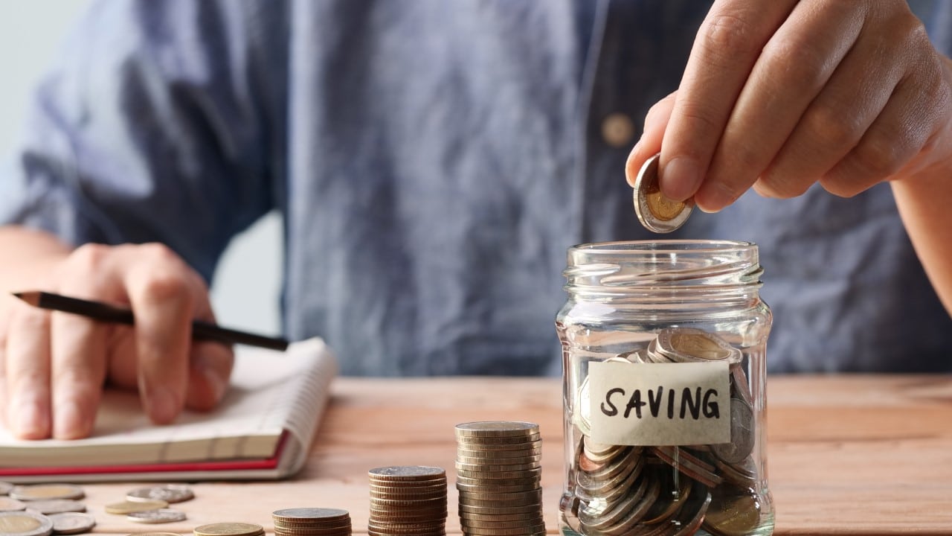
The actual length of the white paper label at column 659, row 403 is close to 4.5 cm.
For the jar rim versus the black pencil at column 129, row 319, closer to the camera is the jar rim.
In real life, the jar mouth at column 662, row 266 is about 6.5 cm long.
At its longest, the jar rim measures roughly 6.3 cm.
